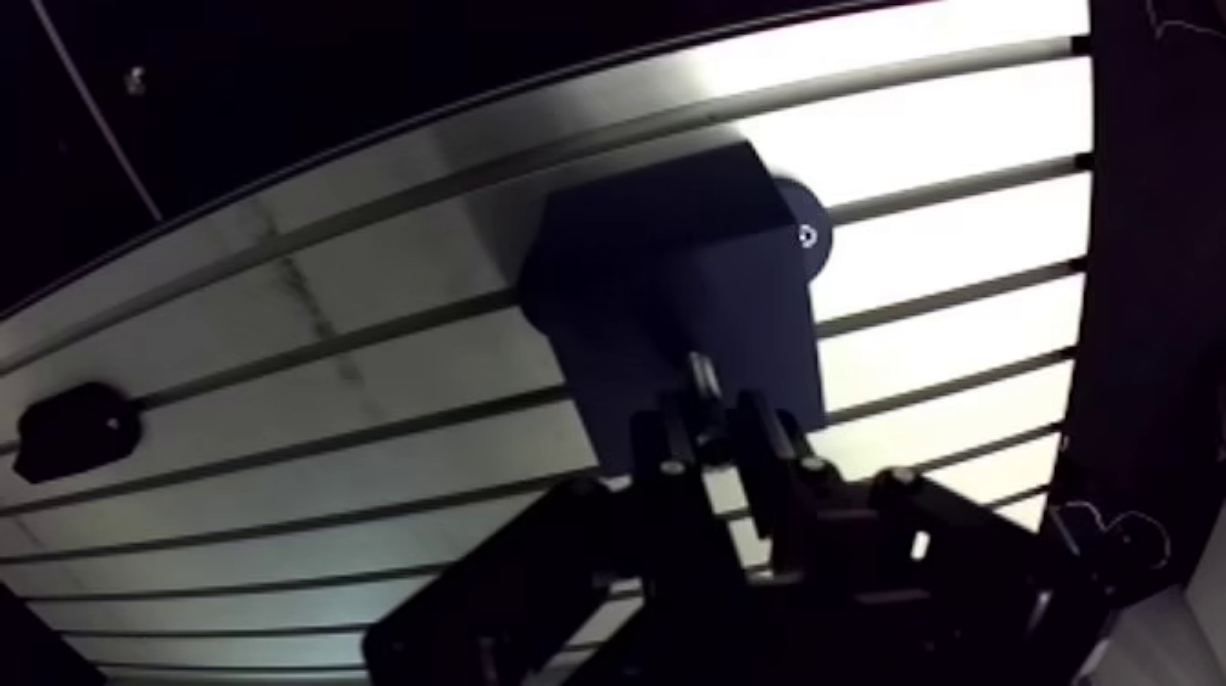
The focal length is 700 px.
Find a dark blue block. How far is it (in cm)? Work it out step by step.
Pixel: (666, 274)
Opposite edges: (545, 338), (814, 276)
Size in the image = √((814 - 545)² + (338 - 276)²) = 276 px
Actual size ≈ 7.6 cm
Distance = focal length · actual size / size in the image = 700 · 7.6 / 276 = 19.3 cm
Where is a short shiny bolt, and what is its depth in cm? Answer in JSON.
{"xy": [697, 378], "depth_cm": 18.8}
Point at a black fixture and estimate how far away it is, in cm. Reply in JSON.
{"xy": [73, 435], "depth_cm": 30.1}
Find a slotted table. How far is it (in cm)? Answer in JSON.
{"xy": [365, 292], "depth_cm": 26.9}
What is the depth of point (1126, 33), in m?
1.020
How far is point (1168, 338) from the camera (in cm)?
142.7
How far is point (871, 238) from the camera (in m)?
0.253
